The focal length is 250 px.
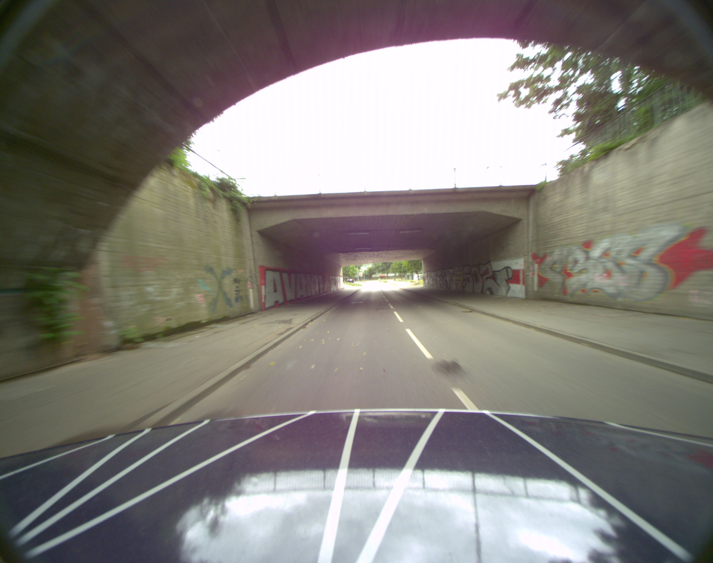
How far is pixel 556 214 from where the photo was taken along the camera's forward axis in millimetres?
11182

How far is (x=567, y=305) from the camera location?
10.6m

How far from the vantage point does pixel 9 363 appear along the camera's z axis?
13.3 ft

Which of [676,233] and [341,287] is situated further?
[341,287]

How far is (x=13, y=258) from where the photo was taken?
3.91 m

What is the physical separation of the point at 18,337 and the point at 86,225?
6.98 feet

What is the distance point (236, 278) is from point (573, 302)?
1440 centimetres

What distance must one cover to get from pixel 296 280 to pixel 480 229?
13.6m

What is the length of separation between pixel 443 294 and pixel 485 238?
6.50 meters

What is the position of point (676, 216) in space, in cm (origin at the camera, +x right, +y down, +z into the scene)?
(858, -182, 675)

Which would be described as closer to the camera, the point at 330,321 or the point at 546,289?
the point at 330,321

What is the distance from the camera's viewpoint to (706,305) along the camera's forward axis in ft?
20.2

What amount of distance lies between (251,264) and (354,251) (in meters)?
15.4

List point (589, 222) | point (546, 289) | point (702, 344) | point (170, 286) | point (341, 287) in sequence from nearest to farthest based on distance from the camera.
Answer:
point (702, 344)
point (170, 286)
point (589, 222)
point (546, 289)
point (341, 287)

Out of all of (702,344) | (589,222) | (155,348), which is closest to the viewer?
(702,344)

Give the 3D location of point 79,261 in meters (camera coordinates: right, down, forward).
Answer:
(-5.32, -0.44, 4.78)

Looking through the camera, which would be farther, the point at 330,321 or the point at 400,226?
the point at 400,226

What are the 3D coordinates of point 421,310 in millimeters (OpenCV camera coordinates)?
(3328, 1389, 13109)

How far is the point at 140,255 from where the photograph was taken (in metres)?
6.79

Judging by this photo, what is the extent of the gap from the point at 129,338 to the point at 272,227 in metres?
8.36

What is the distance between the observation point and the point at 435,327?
8.69 m

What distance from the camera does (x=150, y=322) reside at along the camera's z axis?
6.85 metres

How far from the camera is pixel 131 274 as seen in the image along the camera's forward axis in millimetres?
6489
